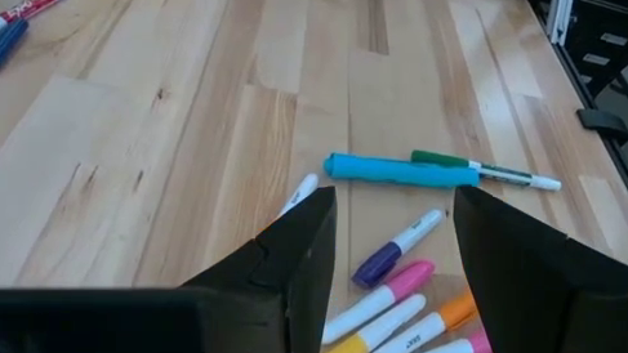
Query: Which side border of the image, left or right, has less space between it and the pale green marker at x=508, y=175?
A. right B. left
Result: A
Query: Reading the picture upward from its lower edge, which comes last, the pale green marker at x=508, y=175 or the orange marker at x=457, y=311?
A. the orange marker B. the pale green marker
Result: B
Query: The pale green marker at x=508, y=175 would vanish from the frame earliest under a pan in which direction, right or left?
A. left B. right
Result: A
